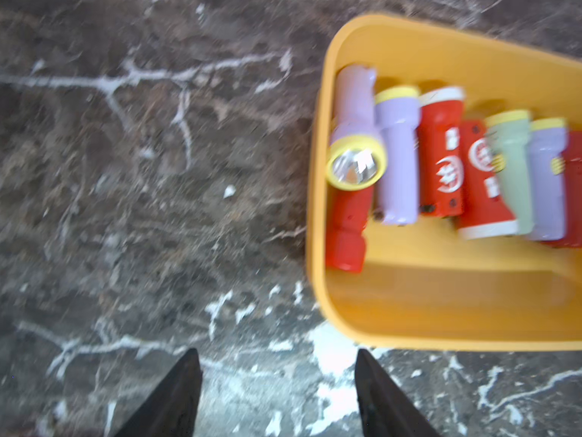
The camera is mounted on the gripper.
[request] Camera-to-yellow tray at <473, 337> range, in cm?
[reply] about 22.1 centimeters
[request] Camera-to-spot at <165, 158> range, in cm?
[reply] about 23.3 centimeters
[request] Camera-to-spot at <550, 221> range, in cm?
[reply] about 28.1 centimeters
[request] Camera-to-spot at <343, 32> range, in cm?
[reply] about 20.3 centimeters
